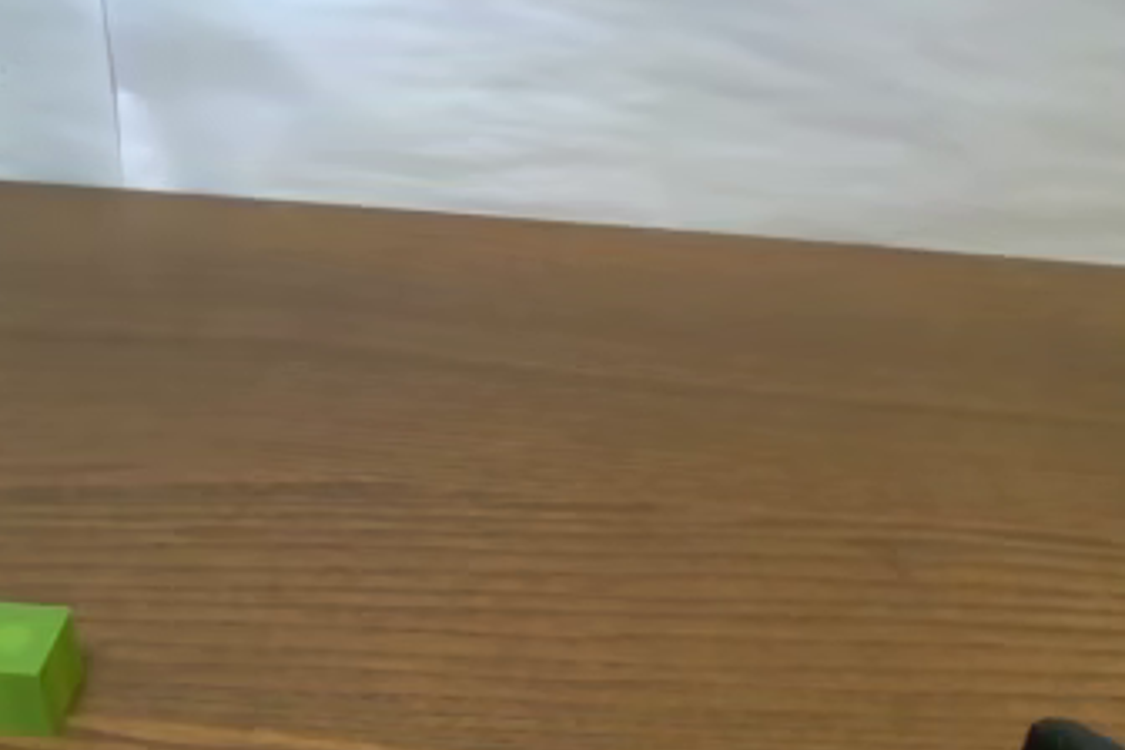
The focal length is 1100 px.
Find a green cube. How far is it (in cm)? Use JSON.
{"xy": [18, 651], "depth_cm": 30.6}
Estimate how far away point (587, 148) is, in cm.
60.9
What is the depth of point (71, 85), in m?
0.608
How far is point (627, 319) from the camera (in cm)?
53.9
